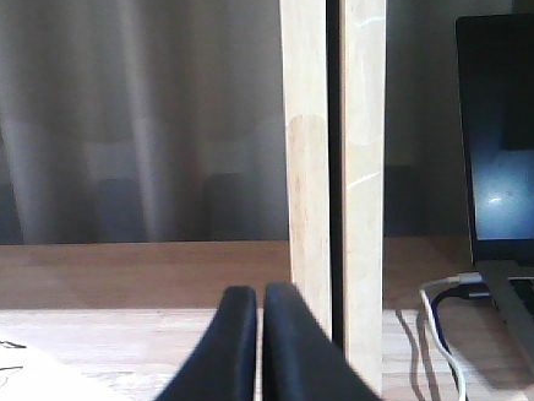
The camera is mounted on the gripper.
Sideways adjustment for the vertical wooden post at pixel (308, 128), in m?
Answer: Maybe 0.023 meters right.
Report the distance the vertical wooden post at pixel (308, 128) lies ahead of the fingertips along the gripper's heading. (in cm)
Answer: 13.7 centimeters or so.
